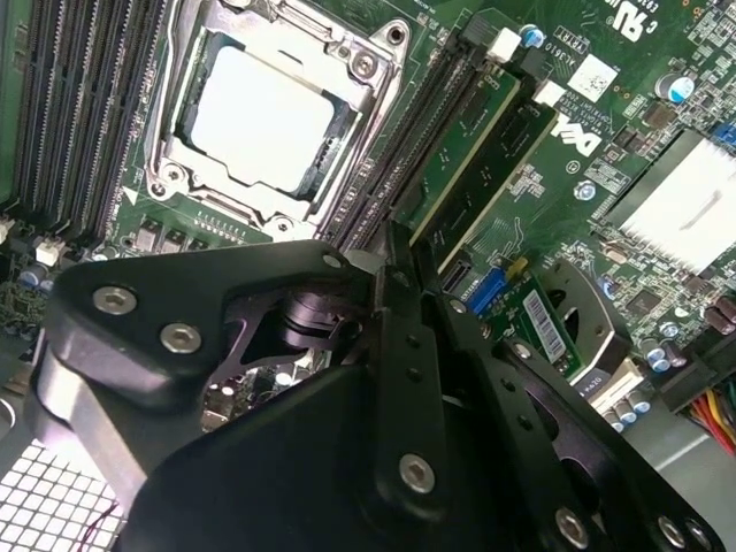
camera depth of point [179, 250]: 19.5cm
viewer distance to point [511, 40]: 13.6cm
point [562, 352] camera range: 14.3cm
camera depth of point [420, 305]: 11.8cm
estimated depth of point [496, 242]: 19.3cm
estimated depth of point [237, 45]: 14.9cm
